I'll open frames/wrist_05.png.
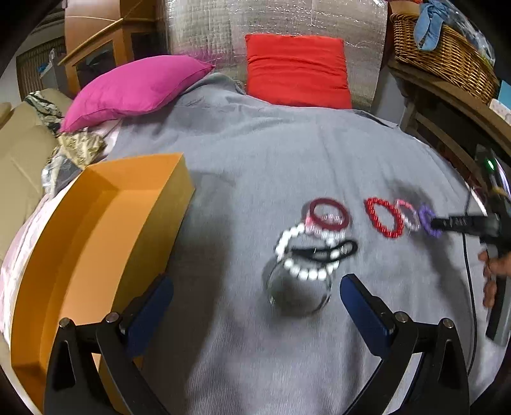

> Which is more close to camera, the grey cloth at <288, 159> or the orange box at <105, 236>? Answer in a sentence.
I'd say the orange box.
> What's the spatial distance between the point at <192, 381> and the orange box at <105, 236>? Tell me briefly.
approx 21.3 centimeters
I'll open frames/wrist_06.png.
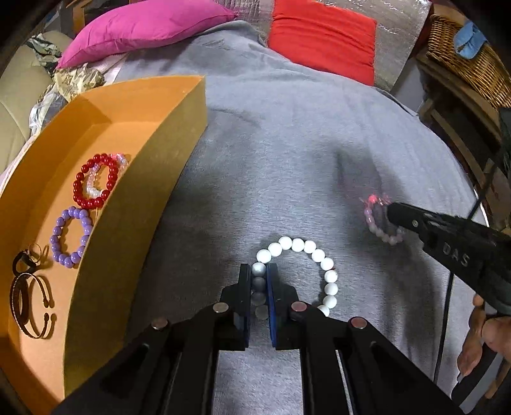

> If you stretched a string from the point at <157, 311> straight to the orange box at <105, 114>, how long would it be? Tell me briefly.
About 25.7 centimeters apart.
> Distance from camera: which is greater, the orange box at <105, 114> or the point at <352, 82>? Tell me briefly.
Probably the point at <352, 82>.
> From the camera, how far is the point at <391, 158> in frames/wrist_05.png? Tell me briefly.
Close to 32.2 centimeters.
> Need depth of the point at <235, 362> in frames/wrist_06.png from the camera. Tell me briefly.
Close to 9.8 centimeters.
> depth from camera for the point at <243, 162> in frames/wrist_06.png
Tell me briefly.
Roughly 17.5 centimeters.
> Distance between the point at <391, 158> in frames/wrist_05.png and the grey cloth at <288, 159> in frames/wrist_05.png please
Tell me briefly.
Approximately 23.3 centimeters.
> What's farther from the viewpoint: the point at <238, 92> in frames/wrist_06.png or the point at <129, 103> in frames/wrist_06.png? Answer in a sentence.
It's the point at <238, 92> in frames/wrist_06.png.
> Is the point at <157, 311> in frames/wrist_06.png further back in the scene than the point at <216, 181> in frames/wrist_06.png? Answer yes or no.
no
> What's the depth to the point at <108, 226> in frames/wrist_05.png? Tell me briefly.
Looks like 22.4 centimeters.
